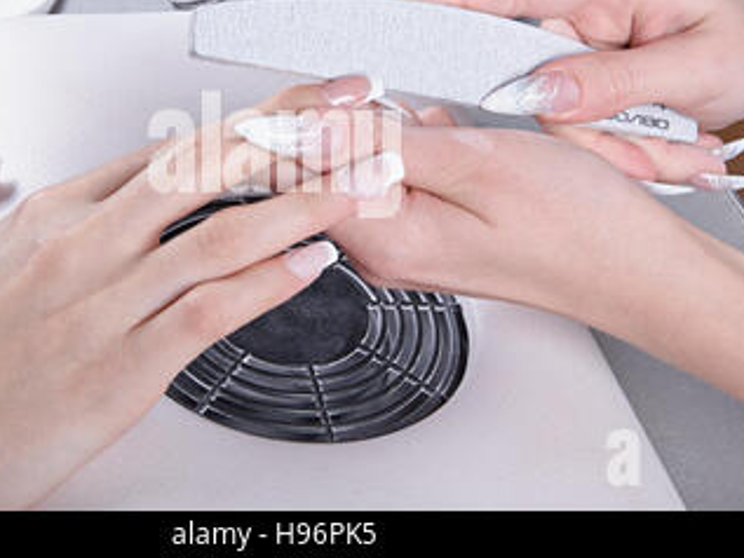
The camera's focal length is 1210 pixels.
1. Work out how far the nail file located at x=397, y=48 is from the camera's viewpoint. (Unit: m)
Depth: 0.414 m.
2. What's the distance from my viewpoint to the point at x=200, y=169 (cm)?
41.3 cm.
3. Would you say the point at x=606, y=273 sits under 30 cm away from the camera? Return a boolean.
False
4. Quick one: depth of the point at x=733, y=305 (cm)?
Maybe 41.8 cm.
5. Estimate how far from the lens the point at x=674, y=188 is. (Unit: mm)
The point at x=674, y=188 sits about 479 mm away.
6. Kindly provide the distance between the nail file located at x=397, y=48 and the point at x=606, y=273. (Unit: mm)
About 105 mm.
